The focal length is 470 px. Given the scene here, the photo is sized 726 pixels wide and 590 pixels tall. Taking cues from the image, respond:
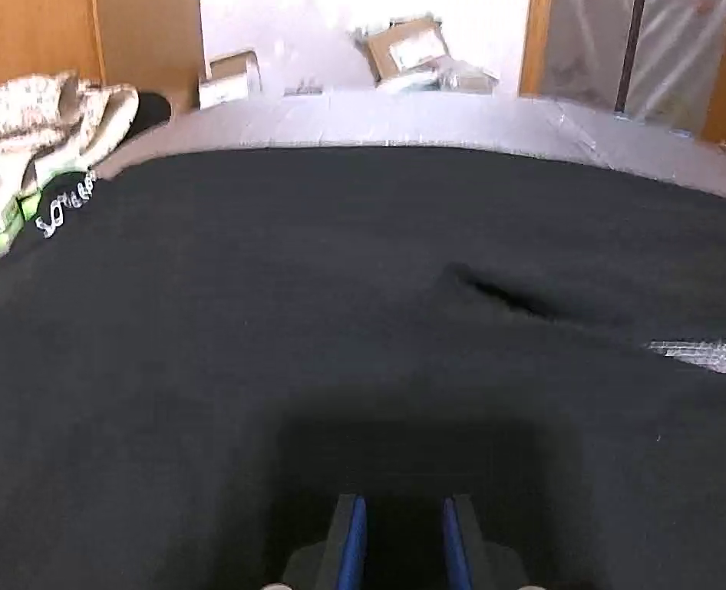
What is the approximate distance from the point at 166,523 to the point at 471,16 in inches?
55.41

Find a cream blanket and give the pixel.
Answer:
(4, 130)

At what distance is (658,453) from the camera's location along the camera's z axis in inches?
4.73

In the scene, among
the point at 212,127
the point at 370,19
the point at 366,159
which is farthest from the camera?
the point at 370,19

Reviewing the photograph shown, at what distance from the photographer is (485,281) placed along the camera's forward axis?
17.9 centimetres

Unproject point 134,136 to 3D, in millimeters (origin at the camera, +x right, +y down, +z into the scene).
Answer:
(-386, -283, 702)

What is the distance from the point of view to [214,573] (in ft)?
0.336

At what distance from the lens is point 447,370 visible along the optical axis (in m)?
0.147

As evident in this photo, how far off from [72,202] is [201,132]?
20.1 cm

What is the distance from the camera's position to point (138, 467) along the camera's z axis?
12.6 cm

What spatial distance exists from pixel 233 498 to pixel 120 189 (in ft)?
0.750

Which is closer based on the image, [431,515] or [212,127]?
[431,515]

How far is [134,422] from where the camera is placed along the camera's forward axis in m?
0.138

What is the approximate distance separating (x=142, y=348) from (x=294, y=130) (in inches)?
11.39

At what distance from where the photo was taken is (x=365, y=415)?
13.6cm

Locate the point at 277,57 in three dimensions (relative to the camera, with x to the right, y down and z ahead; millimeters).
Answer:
(-268, -732, 1288)

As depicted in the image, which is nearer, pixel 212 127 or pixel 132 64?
pixel 212 127

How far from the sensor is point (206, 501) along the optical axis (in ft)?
0.386
